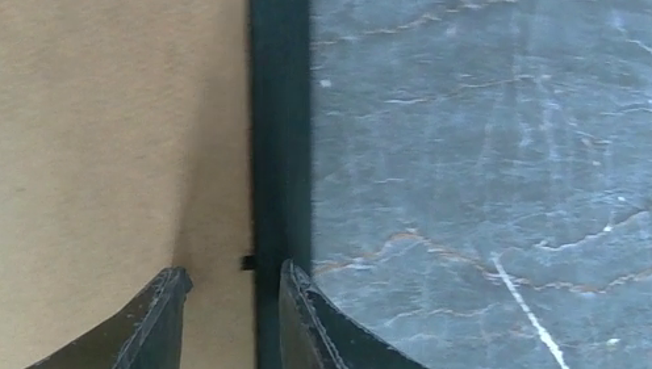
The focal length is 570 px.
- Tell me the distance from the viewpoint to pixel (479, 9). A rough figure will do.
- 0.17 m
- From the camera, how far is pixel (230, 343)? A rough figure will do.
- 0.16 m
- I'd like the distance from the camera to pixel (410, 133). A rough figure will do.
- 0.17 m
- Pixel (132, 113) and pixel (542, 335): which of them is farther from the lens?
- pixel (542, 335)
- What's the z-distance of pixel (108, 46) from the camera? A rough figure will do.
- 0.14 m
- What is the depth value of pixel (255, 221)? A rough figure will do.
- 0.16 m
